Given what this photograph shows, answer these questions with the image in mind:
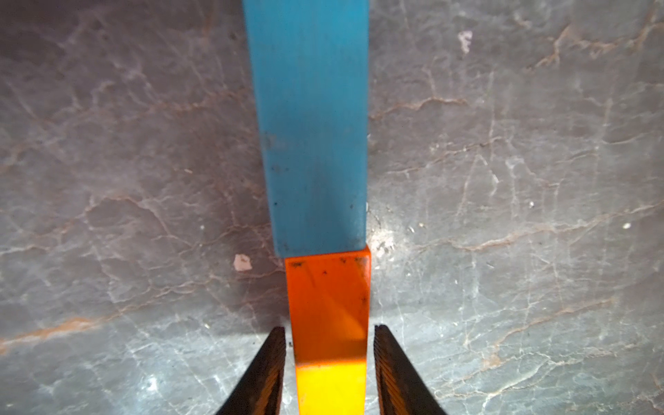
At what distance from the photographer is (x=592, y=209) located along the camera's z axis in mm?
100

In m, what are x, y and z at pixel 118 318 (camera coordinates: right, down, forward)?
(-0.083, 0.041, 0.091)

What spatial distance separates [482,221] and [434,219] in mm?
21

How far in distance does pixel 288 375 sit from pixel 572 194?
146mm

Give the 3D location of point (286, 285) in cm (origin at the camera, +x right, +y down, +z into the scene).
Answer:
(-1.8, 3.0, 9.5)

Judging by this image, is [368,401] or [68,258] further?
[368,401]

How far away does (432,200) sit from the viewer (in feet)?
0.29

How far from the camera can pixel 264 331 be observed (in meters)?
0.10

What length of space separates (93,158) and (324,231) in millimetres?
75

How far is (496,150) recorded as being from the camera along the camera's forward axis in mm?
86

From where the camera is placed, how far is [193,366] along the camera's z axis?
10.3cm

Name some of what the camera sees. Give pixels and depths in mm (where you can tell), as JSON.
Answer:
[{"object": "orange bar", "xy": [329, 316], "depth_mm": 82}, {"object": "blue bar", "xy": [313, 125]}]

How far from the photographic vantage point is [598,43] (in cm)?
7.8

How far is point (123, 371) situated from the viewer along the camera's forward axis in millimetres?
100

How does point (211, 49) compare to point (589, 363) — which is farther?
point (589, 363)

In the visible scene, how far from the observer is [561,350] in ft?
0.42

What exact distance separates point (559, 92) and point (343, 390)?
0.436 feet

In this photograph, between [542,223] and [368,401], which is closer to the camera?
[542,223]
